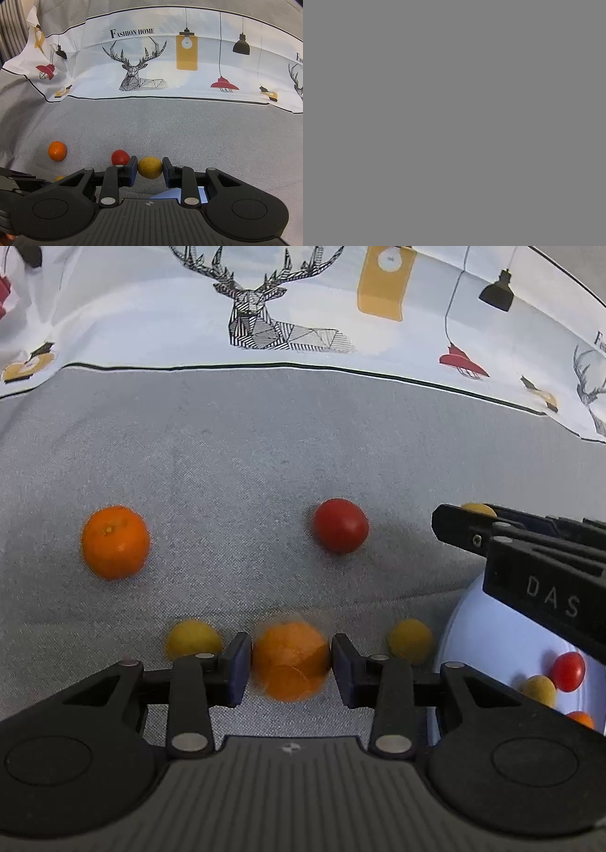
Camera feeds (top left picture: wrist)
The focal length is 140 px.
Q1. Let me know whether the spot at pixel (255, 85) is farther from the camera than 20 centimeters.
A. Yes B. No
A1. A. Yes

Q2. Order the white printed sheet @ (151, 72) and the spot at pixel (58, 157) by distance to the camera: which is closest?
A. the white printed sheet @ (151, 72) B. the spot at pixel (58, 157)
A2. B. the spot at pixel (58, 157)

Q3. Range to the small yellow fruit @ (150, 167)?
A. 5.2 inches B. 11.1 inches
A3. A. 5.2 inches

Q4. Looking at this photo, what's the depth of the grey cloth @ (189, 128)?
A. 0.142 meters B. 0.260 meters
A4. B. 0.260 meters

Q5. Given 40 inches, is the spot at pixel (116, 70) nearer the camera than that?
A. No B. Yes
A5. B. Yes

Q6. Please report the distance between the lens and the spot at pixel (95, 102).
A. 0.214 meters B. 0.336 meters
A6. B. 0.336 meters

